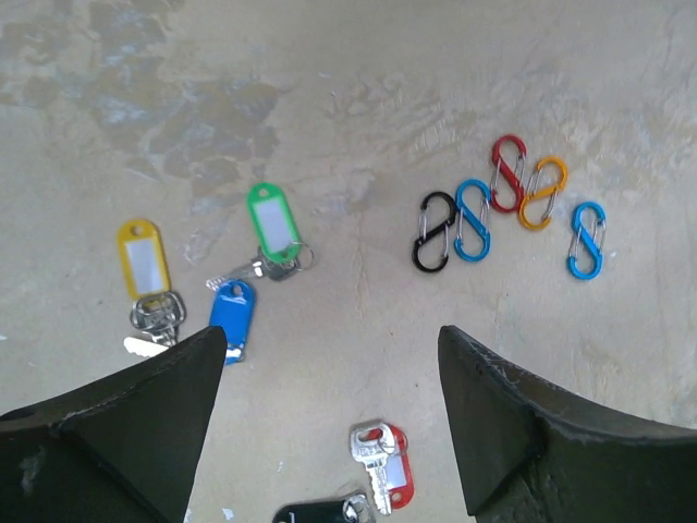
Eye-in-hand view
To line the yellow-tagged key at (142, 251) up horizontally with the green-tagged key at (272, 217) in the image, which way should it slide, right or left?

right

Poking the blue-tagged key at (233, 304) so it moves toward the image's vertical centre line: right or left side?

left

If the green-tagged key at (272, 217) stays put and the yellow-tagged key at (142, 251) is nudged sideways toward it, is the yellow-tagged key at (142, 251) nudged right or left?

right

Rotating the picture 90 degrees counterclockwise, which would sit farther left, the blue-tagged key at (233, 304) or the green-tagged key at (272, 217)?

the green-tagged key

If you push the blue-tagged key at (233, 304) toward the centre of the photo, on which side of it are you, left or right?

left

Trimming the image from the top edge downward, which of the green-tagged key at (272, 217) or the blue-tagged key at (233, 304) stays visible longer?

the blue-tagged key

